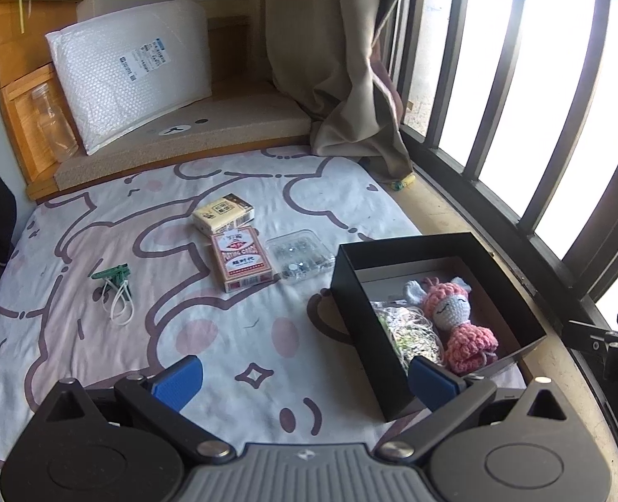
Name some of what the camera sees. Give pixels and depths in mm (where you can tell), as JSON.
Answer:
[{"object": "white bubble mailer", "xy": [135, 71], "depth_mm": 538}, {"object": "yellow pack", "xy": [223, 213], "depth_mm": 421}, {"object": "curtain", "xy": [335, 65], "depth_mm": 581}, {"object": "pink crocheted doll", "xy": [458, 319], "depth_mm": 302}, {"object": "clear plastic case", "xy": [300, 255]}, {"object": "red card pack", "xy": [241, 257], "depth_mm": 372}]

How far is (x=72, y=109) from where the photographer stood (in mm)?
452

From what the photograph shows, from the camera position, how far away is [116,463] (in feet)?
0.143

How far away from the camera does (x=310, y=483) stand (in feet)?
0.151

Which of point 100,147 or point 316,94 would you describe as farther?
point 316,94

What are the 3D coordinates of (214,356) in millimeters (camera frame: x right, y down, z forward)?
(-96, 105, 292)

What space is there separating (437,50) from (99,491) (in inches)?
29.15

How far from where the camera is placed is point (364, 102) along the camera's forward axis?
54.0 centimetres

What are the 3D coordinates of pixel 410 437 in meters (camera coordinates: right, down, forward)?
(0.024, 0.042, 0.060)

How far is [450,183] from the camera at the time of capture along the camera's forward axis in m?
0.544

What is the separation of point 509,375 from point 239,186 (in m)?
0.499

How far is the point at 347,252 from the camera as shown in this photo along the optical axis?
0.336m

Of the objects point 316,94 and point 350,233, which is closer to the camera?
point 350,233

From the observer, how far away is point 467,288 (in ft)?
1.146

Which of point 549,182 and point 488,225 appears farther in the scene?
point 488,225

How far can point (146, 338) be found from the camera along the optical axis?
0.298 m

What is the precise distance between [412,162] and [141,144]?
578mm

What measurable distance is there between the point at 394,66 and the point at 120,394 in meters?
0.764
